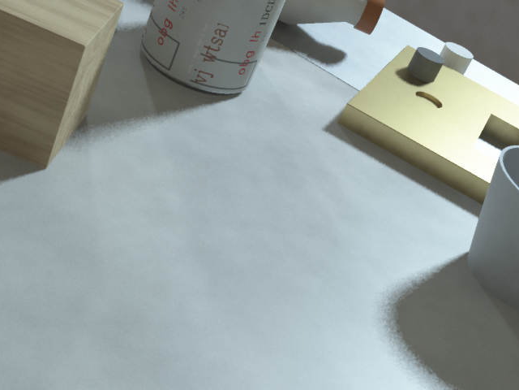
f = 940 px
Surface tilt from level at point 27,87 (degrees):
90°
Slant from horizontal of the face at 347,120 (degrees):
90°
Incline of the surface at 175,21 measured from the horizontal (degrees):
90°
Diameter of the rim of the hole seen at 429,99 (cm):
2 cm
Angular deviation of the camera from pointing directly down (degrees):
60°
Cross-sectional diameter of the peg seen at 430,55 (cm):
2 cm
